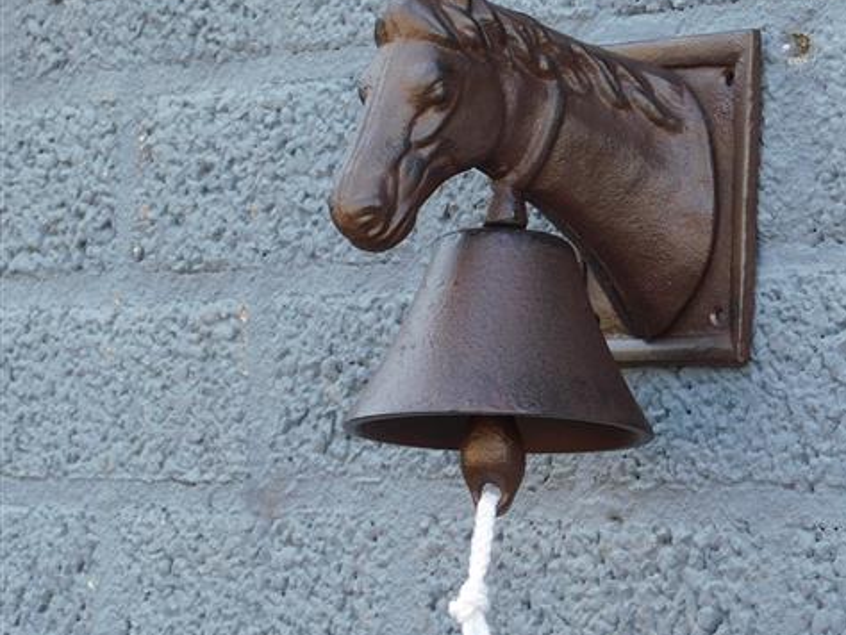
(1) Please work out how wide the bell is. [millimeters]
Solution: For the bell, the width is 95 millimeters.
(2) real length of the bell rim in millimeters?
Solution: Tip to tip, the bell rim measures about 108 millimeters.
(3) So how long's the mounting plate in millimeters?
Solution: From one end to the other, the mounting plate is roughly 120 millimeters.
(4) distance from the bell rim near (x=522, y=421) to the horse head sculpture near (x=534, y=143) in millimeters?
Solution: The Euclidean distance from the bell rim near (x=522, y=421) to the horse head sculpture near (x=534, y=143) measures 99 millimeters.
